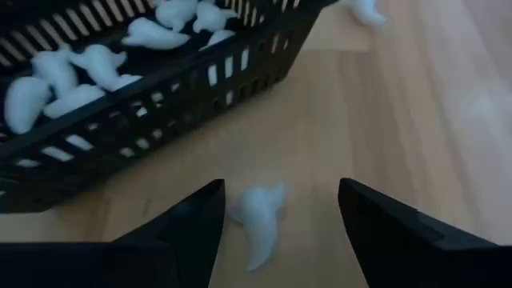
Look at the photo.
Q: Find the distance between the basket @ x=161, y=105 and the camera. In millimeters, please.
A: 99
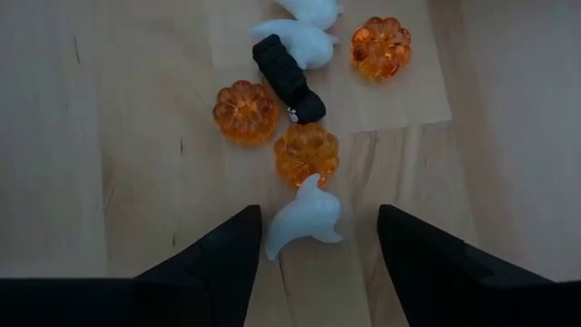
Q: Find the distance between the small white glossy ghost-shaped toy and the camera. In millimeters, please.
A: 103
